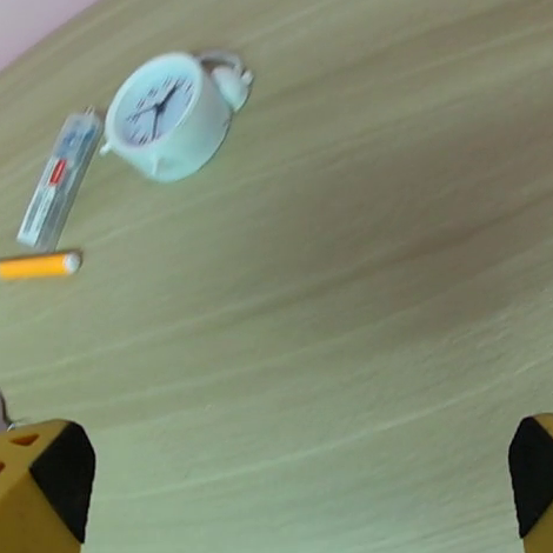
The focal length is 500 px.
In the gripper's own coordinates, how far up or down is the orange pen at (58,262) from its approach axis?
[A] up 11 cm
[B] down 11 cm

[B] down 11 cm

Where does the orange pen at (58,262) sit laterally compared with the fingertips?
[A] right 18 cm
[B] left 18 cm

[B] left 18 cm

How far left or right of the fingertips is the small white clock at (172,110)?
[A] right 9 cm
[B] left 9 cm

[B] left 9 cm

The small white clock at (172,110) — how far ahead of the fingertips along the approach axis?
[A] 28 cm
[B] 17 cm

[A] 28 cm

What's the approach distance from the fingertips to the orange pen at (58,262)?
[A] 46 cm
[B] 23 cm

[B] 23 cm

